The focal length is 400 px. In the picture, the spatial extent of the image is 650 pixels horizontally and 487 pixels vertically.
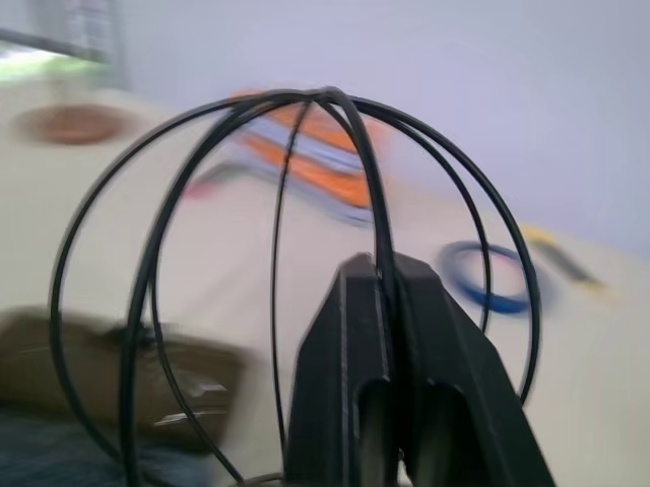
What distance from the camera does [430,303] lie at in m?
0.07

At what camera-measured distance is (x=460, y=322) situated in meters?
0.07

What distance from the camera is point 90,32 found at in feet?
2.92

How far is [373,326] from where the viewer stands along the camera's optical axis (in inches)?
2.59

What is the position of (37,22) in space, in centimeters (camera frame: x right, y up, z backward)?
(-67.0, 52.0, -93.6)

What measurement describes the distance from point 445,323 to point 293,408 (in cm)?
2.8

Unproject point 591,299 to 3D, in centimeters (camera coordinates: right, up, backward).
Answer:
(31.3, -6.6, -46.2)

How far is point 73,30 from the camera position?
90.8 cm

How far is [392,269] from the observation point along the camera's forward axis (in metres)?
0.08

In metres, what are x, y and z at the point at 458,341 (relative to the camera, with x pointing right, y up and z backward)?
(0.022, -0.016, -0.064)

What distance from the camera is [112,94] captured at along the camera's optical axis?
89.9 cm

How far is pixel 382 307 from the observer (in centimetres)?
6.9

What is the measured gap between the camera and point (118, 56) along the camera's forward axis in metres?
0.89
